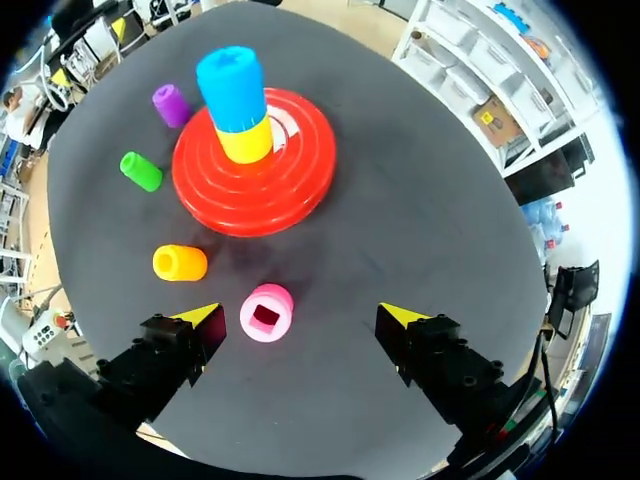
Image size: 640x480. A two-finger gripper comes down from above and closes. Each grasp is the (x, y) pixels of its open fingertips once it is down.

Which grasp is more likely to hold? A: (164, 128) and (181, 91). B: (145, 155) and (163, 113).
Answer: A

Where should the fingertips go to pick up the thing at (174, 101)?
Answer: [[156, 122], [191, 95]]

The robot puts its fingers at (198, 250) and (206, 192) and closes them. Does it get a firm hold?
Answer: No

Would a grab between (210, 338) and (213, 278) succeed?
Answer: No

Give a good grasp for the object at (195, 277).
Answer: [[184, 293], [187, 233]]

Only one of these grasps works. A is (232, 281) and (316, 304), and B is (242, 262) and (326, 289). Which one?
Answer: A

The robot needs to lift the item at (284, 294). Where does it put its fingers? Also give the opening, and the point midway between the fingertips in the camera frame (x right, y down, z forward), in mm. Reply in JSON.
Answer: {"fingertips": [[240, 289], [300, 326]], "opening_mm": 56, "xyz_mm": [-29, 59, 156]}

